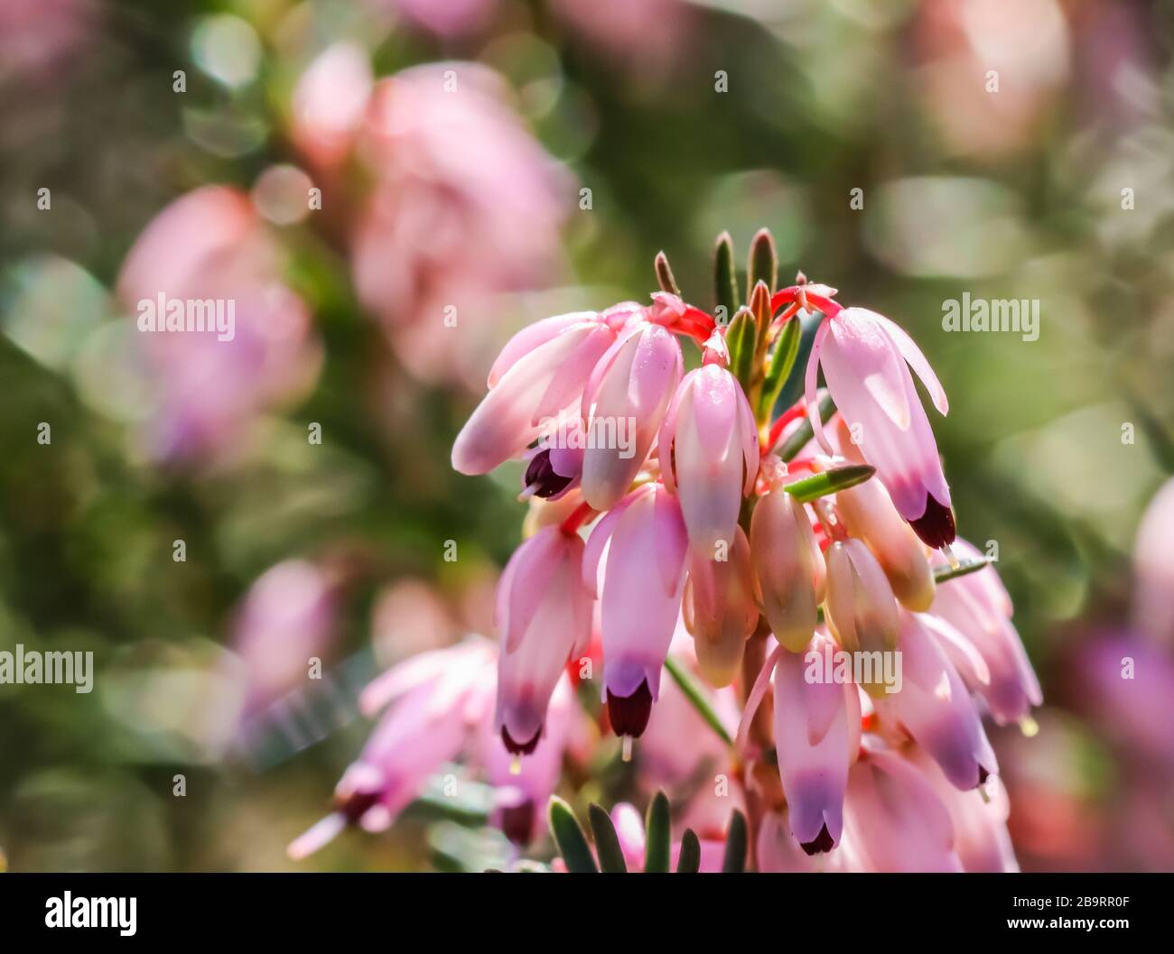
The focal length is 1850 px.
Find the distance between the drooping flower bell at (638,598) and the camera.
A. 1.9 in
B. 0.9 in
A
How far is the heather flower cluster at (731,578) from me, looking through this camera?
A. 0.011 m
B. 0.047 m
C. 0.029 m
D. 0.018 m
B
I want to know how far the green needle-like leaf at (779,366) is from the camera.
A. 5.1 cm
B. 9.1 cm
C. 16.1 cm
A
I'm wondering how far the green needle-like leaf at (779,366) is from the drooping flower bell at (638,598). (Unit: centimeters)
0.8 cm
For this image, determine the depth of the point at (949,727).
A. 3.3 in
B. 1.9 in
B
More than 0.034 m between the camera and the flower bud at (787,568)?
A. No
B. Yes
B
